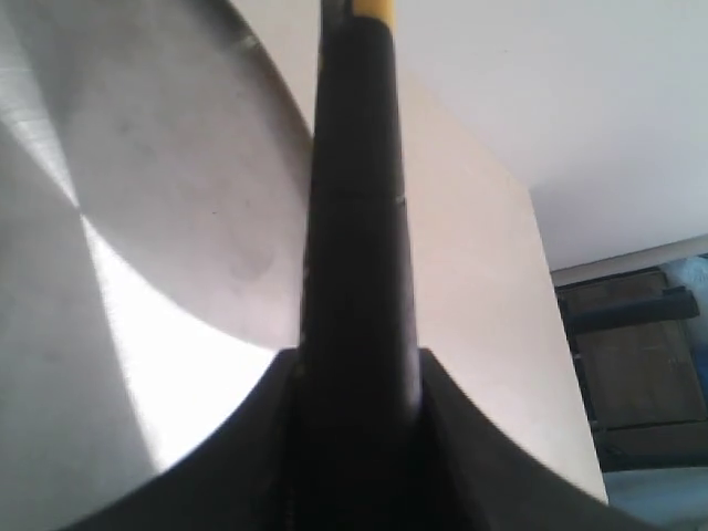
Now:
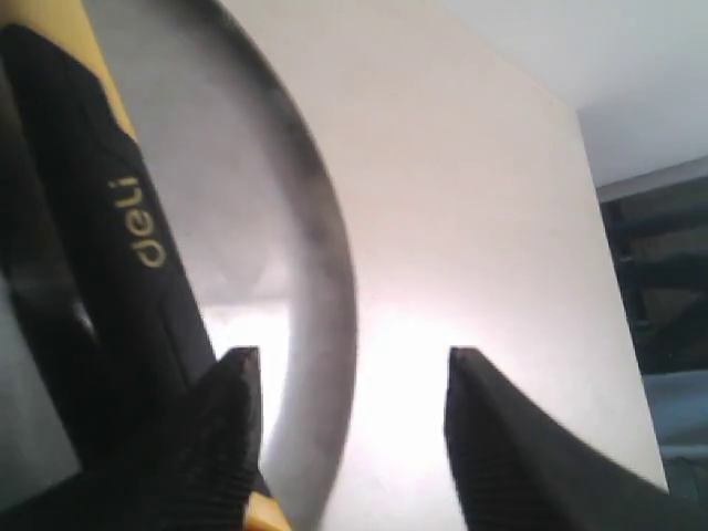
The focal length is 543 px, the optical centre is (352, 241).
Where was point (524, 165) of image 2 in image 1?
[486, 227]
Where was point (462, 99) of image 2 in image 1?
[435, 160]
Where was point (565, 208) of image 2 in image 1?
[520, 273]
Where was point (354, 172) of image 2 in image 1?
hidden
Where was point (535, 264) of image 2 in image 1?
[494, 316]
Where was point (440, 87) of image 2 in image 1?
[418, 147]
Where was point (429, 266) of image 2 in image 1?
hidden
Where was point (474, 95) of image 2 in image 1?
[444, 159]
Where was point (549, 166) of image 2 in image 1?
[506, 233]
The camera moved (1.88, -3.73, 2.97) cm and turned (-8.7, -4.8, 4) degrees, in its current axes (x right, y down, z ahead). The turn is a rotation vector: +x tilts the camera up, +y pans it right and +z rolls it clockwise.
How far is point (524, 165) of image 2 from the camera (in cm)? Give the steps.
Match in image 1: (486, 227)
Lens distortion: small
Corrected for the turn = (486, 227) rotated by (8.7, 4.8, -4) degrees = (534, 131)
Parallax in y = 131 - 165 = -34 px
Pixels from centre = 131 - 241 = -110 px
Depth = (focal length * move down - pixels from centre * move ahead) / parallax = (543 * (-3.73) - (-110) * 2.97) / (-34) = (-2025.39 - (-326.7)) / (-34) = -1698.69 / (-34) = 50.0 cm
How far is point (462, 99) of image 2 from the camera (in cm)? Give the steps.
Match in image 1: (435, 160)
Lens distortion: small
Corrected for the turn = (435, 160) rotated by (8.7, 4.8, -4) degrees = (477, 63)
Parallax in y = 63 - 99 = -36 px
Pixels from centre = 63 - 241 = -178 px
Depth = (focal length * move down - pixels from centre * move ahead) / parallax = (543 * (-3.73) - (-178) * 2.97) / (-36) = (-2025.39 - (-528.66)) / (-36) = -1496.73 / (-36) = 41.6 cm
